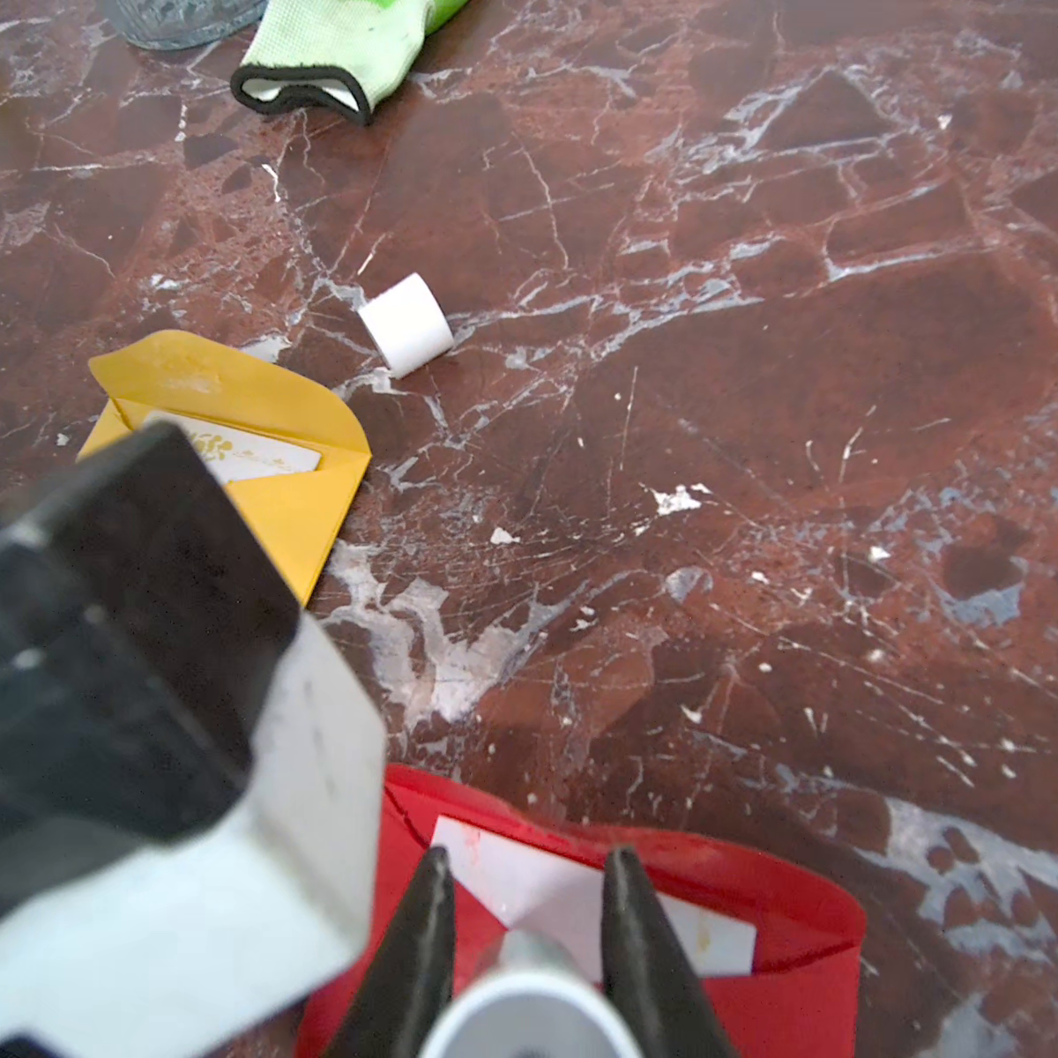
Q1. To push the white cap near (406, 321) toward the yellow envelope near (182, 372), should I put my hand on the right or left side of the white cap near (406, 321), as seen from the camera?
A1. right

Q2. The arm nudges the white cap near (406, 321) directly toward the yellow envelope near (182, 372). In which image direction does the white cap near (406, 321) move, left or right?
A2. left

